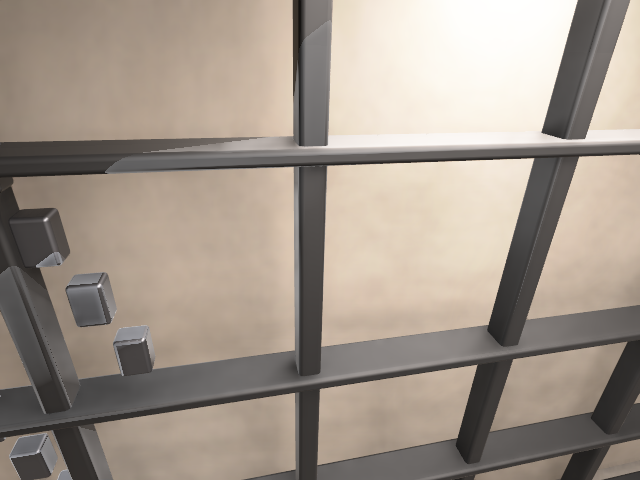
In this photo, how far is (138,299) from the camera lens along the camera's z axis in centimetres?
125.5

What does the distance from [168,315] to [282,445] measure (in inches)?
33.52

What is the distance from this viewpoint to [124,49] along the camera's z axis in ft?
3.110

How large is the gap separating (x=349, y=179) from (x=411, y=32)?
1.449ft

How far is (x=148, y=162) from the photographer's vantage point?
0.563 meters

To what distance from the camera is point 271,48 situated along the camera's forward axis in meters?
1.015

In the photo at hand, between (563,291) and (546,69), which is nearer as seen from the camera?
(546,69)

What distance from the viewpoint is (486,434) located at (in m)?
1.096

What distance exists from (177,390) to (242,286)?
0.537 meters

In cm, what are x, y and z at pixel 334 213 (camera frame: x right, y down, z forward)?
(4.7, -8.7, 126.7)

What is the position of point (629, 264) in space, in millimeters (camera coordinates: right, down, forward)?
(1340, 106, 1679)

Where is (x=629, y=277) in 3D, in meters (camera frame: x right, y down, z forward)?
(1.370, 0.166, 1.717)

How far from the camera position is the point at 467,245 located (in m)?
1.443

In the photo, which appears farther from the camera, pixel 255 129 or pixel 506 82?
pixel 506 82

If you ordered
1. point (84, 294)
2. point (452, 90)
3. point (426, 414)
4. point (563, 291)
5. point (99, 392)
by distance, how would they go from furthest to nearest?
point (426, 414)
point (563, 291)
point (452, 90)
point (99, 392)
point (84, 294)

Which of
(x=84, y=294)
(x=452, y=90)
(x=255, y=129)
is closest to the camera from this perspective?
(x=84, y=294)

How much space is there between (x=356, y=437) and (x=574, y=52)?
1704 mm

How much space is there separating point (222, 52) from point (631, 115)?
1.375m

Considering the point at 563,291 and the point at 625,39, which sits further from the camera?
the point at 563,291

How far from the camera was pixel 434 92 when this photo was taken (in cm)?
115.9

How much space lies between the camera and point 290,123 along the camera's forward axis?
111.0 cm

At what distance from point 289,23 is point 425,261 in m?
0.903

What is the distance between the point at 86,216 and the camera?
1.104 metres
